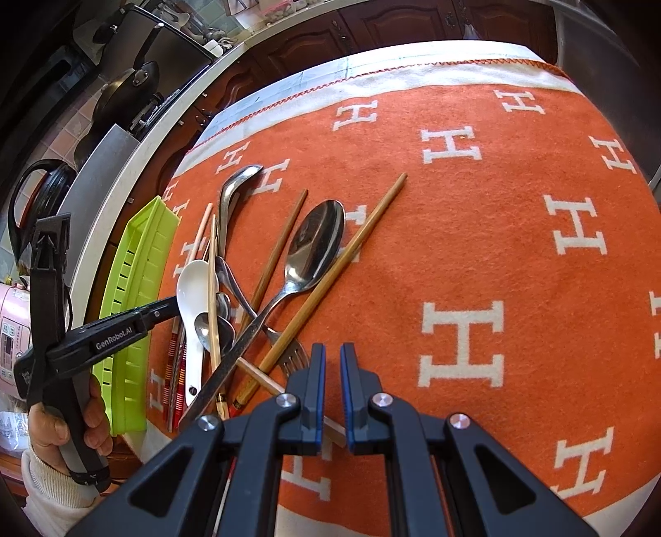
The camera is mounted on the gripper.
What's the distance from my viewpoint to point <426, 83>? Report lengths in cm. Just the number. 20
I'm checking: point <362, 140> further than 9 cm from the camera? yes
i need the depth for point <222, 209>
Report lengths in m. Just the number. 0.22
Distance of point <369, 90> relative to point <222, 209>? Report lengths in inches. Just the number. 8
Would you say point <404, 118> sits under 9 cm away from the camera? no
